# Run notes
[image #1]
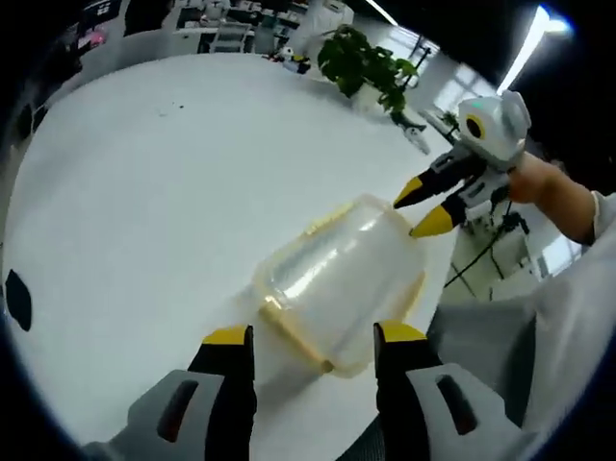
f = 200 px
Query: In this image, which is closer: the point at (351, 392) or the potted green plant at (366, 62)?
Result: the point at (351, 392)
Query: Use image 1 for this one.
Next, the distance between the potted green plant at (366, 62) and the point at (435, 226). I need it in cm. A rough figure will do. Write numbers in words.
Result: fifty-eight centimetres
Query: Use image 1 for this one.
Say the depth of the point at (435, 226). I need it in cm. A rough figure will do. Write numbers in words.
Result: eighteen centimetres
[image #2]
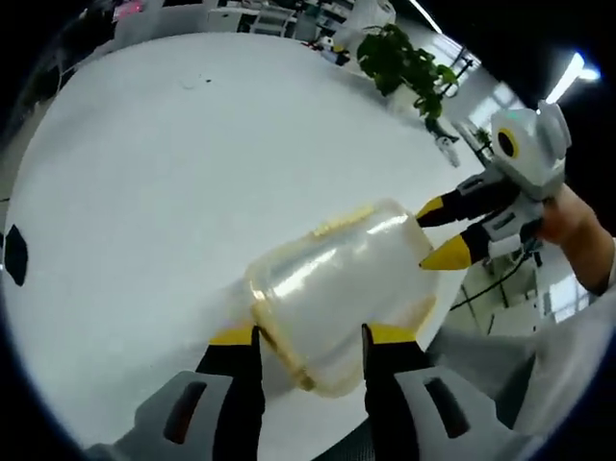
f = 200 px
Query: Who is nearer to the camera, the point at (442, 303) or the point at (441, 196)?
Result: the point at (441, 196)
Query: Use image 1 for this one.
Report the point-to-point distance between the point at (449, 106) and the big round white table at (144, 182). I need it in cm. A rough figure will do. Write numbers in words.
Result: five hundred forty-five centimetres
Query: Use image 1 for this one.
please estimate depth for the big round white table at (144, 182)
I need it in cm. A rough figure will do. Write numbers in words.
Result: nineteen centimetres
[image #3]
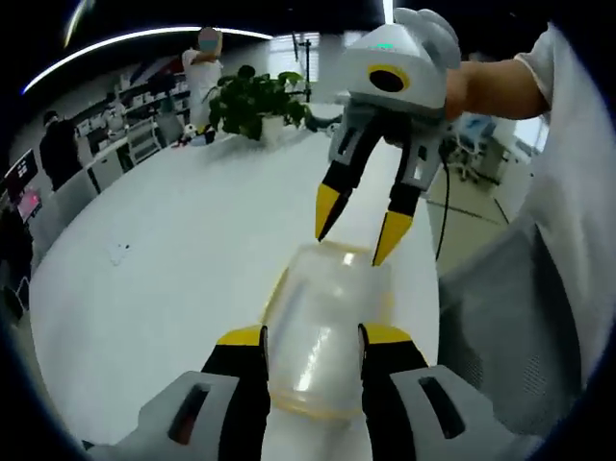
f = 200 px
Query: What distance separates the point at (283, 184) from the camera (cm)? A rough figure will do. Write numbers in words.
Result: forty-seven centimetres
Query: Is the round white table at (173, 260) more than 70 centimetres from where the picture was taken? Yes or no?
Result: no
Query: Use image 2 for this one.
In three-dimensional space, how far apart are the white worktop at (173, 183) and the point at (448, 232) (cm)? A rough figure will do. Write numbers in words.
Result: forty-nine centimetres
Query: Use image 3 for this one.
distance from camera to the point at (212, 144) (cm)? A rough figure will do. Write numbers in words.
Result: seventy-five centimetres
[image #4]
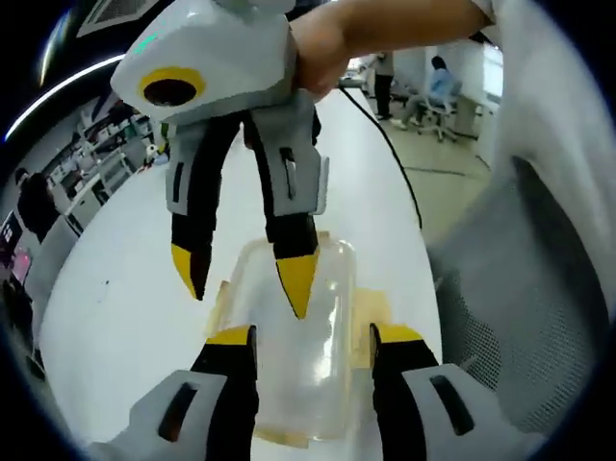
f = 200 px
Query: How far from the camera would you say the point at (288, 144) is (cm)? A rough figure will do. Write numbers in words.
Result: nine centimetres
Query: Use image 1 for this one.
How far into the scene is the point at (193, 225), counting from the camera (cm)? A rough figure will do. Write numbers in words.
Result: twenty centimetres
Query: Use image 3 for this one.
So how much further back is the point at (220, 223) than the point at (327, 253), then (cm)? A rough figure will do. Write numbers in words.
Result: five centimetres
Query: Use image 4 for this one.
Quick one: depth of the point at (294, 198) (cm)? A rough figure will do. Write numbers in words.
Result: ten centimetres
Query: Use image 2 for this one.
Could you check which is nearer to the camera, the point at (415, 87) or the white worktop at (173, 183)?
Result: the white worktop at (173, 183)
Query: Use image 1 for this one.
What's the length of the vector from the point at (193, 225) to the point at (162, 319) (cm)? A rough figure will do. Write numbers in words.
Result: eleven centimetres
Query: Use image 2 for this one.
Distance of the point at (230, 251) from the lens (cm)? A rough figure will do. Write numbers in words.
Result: eighteen centimetres
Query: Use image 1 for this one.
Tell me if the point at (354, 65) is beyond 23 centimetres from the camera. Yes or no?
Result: yes
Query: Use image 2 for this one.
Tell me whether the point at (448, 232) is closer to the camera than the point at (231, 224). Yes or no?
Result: no
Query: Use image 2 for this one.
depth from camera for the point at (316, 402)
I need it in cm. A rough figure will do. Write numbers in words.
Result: fifteen centimetres
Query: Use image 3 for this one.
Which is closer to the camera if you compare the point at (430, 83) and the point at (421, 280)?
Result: the point at (430, 83)
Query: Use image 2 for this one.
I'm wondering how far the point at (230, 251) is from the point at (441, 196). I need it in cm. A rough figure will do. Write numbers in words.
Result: twenty-three centimetres
